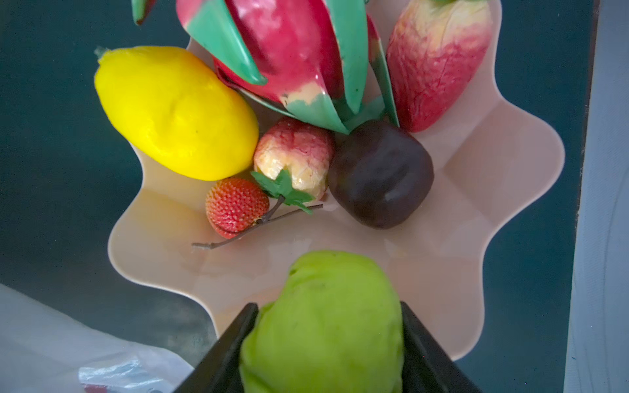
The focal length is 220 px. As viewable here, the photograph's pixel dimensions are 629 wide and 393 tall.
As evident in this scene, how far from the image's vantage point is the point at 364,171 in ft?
0.446

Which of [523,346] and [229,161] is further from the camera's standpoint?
[523,346]

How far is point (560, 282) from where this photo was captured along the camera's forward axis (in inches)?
9.37

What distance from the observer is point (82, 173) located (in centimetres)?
18.3

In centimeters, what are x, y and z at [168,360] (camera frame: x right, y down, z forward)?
(-13.7, 14.1, 19.5)

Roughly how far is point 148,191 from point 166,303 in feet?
0.361

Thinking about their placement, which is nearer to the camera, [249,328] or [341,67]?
[249,328]

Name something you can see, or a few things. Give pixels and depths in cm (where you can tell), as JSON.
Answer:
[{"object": "peach plate", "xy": [477, 190]}, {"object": "green pear", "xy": [327, 282]}, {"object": "dragon fruit", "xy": [289, 51], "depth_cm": 9.2}]

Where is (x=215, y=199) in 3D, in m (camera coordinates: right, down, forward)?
(-0.072, 0.005, 0.149)

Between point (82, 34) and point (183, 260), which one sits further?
point (82, 34)

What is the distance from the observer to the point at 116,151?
7.29 inches

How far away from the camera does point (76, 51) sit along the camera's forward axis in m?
0.179

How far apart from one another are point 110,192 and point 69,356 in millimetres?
135

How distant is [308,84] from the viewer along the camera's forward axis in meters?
0.105

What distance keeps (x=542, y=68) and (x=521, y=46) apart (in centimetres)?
3.1

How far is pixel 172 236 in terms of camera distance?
14.7cm

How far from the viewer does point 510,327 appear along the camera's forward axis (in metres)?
0.235

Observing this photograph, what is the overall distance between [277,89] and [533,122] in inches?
5.50
